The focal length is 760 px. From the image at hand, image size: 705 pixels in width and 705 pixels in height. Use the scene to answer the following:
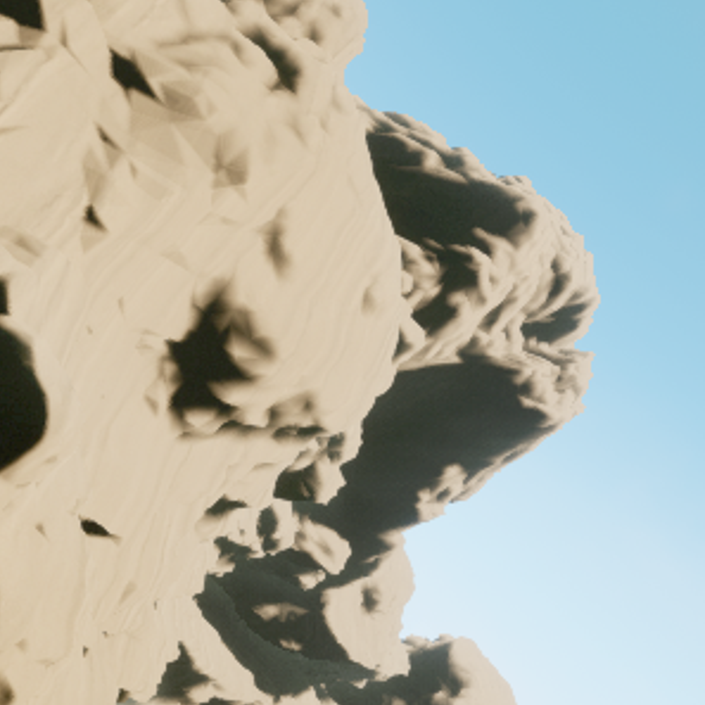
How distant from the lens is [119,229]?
56.7 feet

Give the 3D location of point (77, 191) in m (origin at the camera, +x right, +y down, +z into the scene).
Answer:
(-5.61, -3.38, 16.54)

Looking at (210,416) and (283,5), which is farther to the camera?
(283,5)

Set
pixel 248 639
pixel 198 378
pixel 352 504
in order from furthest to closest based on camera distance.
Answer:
pixel 248 639, pixel 352 504, pixel 198 378

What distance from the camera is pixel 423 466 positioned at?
184 ft

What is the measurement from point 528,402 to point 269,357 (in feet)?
108

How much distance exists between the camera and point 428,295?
43400mm

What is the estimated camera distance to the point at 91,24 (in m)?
20.3

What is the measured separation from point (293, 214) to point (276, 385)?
5.27 meters

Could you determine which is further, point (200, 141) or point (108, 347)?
point (200, 141)

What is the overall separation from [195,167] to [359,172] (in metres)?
8.28

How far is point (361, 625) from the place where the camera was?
64495 mm

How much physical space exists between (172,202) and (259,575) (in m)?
46.3

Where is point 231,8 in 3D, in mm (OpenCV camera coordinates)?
(-4257, -12642, 28439)

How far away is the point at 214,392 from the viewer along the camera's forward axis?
22.7 meters

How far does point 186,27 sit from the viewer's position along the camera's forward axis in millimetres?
24631

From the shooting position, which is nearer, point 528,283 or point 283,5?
point 283,5

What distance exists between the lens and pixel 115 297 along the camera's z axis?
1866 centimetres

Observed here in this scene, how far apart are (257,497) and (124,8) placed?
1599 cm

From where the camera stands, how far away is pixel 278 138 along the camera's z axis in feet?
75.9

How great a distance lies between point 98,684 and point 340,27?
2823 cm

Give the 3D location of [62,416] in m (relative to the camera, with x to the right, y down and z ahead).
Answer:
(-3.77, 0.84, 10.61)

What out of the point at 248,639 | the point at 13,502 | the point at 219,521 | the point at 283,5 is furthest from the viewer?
the point at 248,639
